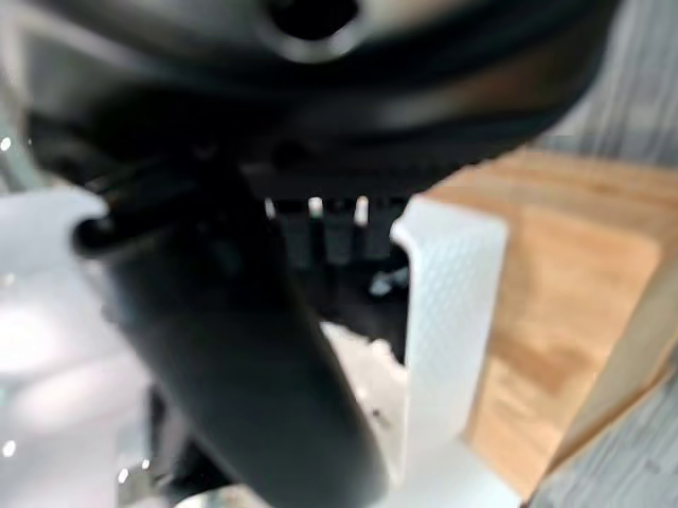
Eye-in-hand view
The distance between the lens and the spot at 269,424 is 8 cm.
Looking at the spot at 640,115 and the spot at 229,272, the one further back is the spot at 640,115.
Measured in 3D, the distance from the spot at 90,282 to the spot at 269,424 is 5 cm.
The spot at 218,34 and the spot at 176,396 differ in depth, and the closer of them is the spot at 218,34.
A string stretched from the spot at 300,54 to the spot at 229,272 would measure 4 cm.
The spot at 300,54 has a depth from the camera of 5 cm.
